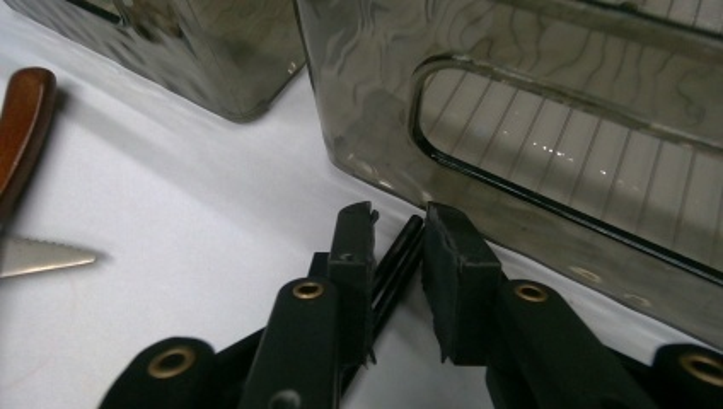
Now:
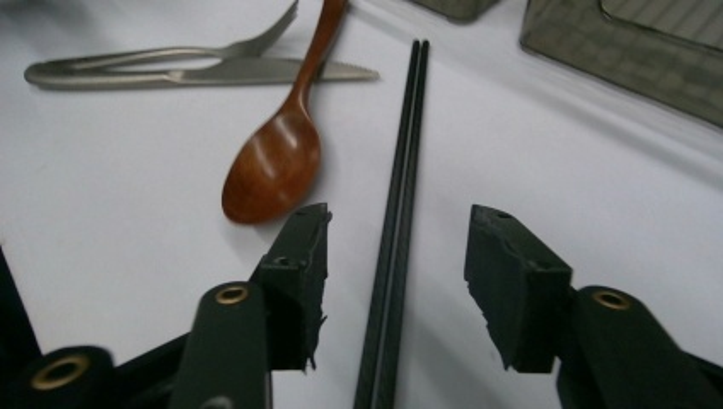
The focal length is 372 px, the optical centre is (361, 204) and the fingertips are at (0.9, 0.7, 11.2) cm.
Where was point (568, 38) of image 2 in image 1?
[390, 165]
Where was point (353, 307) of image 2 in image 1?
out of view
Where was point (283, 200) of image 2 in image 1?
out of view
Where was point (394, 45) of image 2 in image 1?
[139, 179]
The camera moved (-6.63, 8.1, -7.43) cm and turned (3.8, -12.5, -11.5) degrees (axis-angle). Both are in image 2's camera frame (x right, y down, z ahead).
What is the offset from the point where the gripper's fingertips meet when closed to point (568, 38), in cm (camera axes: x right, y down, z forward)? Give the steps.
In image 1: (390, 165)
Lens distortion: small
With the camera's turn undone = (390, 165) rotated by (-3.8, 12.5, 11.5) degrees = (479, 204)
Shift in y = 204 − 38 = 166 px
Pixels from centre = 204 − 204 = 0 px
Depth = (focal length × move down − pixels from centre × move ahead) / shift = (372 × 8.1 − 0 × (-7.43)) / 166 = (3013.2 − 0) / 166 = 3013.2 / 166 = 18.2 cm
Right of the camera ≈ 10.3 cm
Down from the camera ≈ -8.2 cm
Offset = (right, down, depth) − fingertips = (10.3, -8.2, 18.2) − (0.9, 0.7, 11.2) = (9.4, -8.9, 7.0) cm
Would the fingertips close on that exact spot? no
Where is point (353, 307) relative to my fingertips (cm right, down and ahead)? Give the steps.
In image 1: out of view, so can't triangulate
Depth by eye ≈ 13.9 cm
Right of the camera = (x − centre x) × depth / focal length = (353 − 361) × 13.9 / 372 = -0.3 cm
Down from the camera = (y − centre y) × depth / focal length = (307 − 204) × 13.9 / 372 = 3.8 cm
Offset = (right, down, depth) − fingertips = (-0.3, 3.8, 13.9) − (0.9, 0.7, 11.2) = (-1.2, 3.1, 2.7) cm
Would the fingertips close on that exact spot? no
